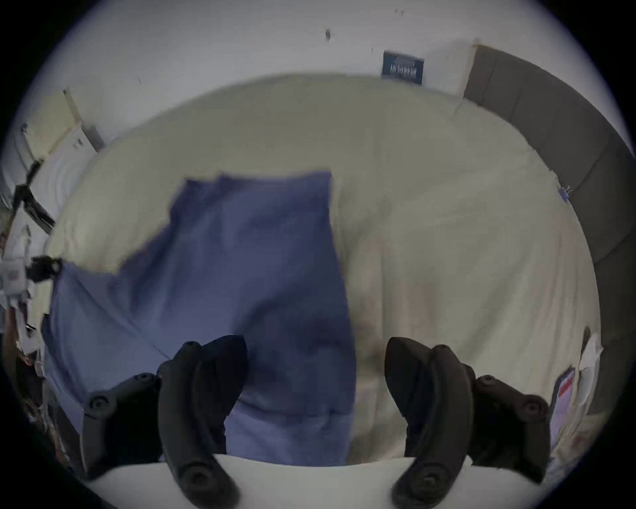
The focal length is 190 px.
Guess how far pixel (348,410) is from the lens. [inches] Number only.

3.6

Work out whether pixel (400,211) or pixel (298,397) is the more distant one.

pixel (400,211)

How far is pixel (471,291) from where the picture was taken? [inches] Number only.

4.5

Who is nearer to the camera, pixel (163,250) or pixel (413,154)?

pixel (163,250)

